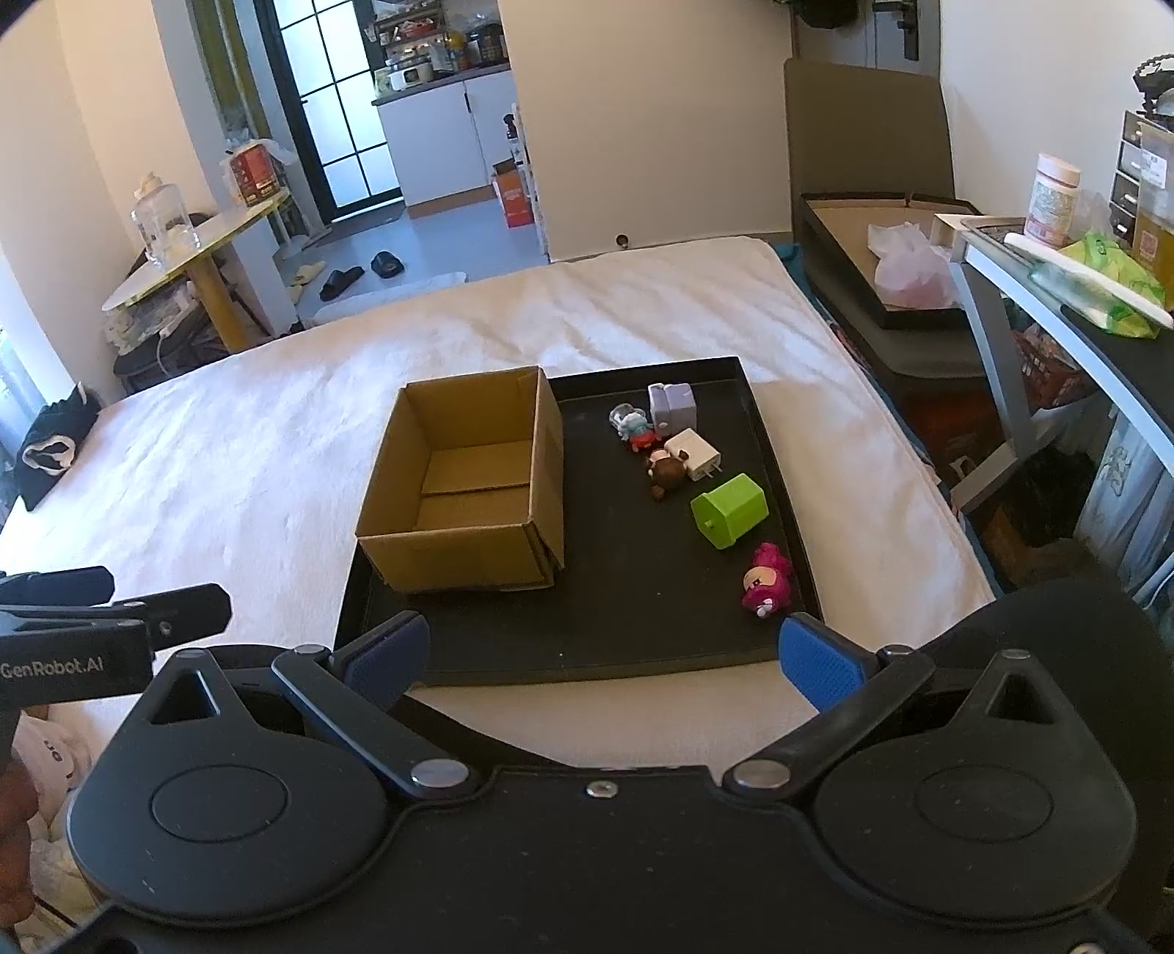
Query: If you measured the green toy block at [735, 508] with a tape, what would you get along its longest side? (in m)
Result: About 0.068 m
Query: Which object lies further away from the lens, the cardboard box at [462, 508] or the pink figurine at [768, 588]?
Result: The cardboard box
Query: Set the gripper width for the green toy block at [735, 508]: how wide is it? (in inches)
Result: About 1.9 in
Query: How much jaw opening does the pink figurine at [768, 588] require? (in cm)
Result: About 3.9 cm
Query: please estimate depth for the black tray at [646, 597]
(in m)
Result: About 0.472 m
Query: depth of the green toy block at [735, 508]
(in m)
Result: About 0.465 m
